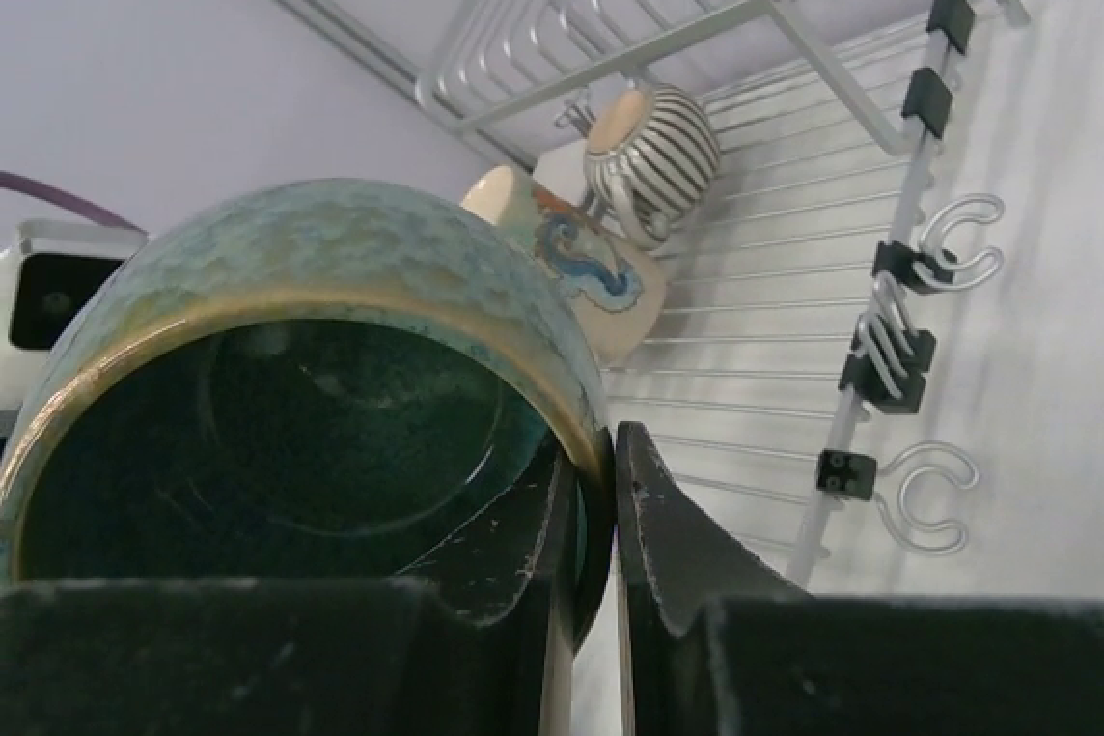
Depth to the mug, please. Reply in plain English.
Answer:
16.4 centimetres.
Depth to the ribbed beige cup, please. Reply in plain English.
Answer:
53.8 centimetres.
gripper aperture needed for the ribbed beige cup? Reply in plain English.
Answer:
Looks like 9.9 centimetres.
